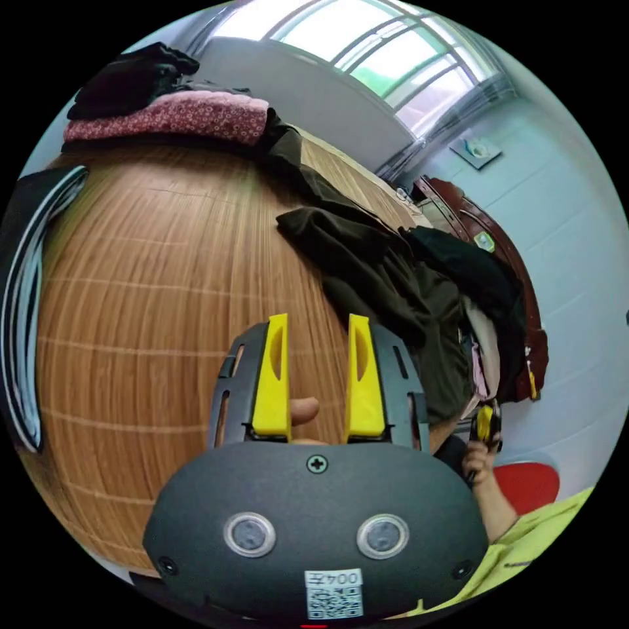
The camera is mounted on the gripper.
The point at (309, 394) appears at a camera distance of 193 millimetres.
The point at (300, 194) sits 361 millimetres from the camera.
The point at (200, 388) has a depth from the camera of 136 millimetres.
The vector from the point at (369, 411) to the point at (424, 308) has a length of 437 millimetres.
